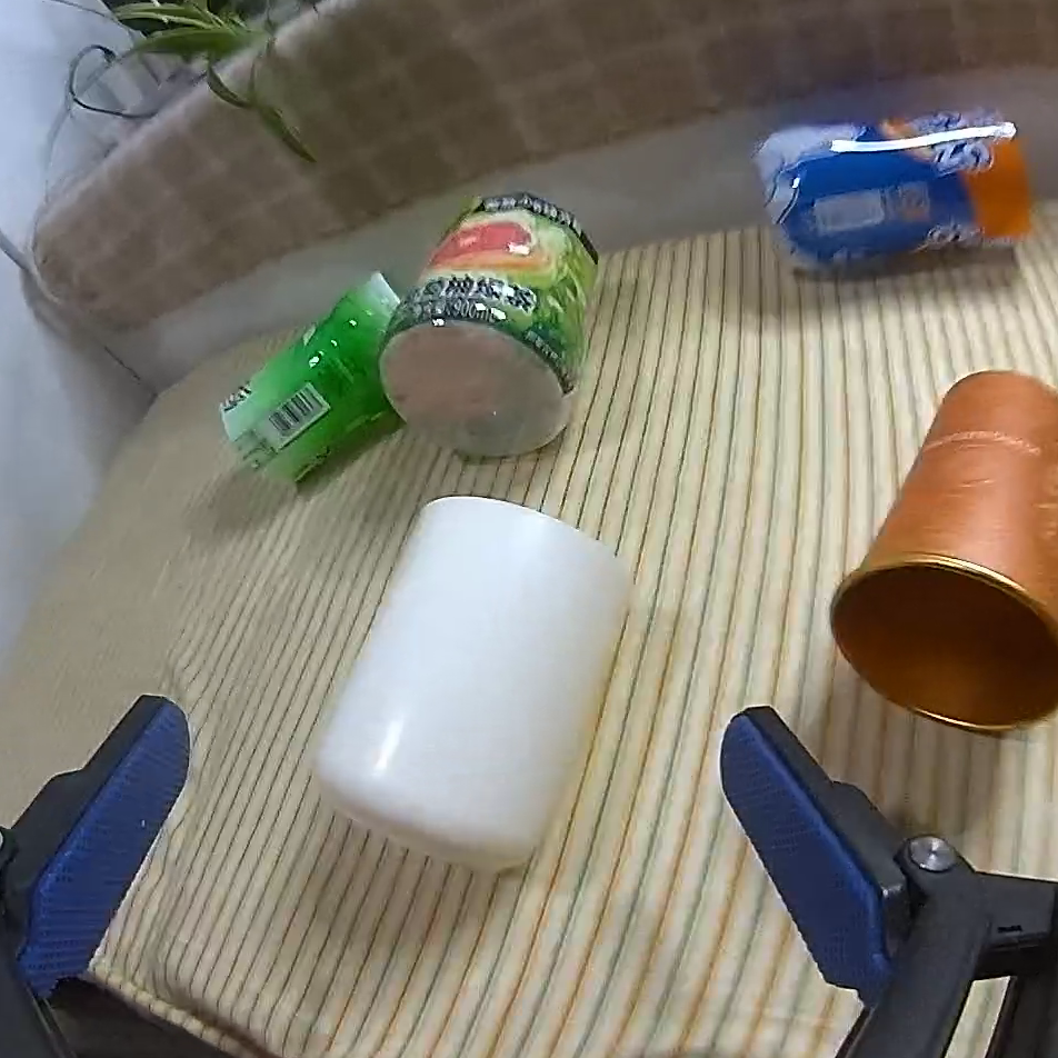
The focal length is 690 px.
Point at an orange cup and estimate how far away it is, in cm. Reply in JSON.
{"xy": [957, 616], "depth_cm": 15.8}
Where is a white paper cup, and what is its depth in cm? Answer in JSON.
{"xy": [457, 726], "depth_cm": 16.9}
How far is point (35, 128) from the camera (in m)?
0.51
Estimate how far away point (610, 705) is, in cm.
21.3
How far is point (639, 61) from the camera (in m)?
0.27
